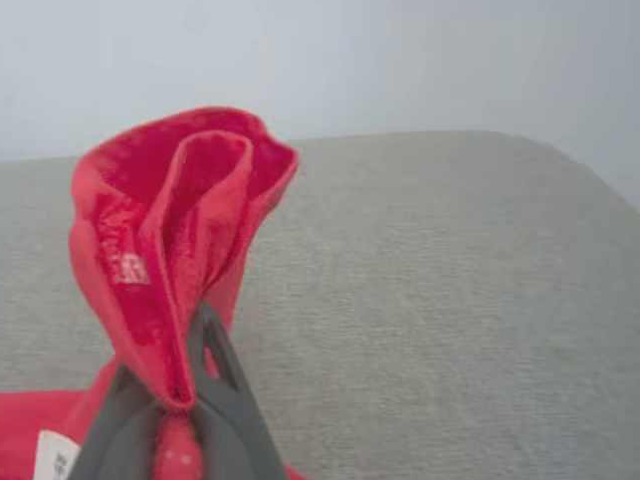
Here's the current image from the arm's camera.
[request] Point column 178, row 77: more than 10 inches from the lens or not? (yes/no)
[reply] Yes
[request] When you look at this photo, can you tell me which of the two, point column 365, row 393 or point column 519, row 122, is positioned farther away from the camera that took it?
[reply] Point column 519, row 122
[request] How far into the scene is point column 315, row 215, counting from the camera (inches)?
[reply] Around 12.0 inches
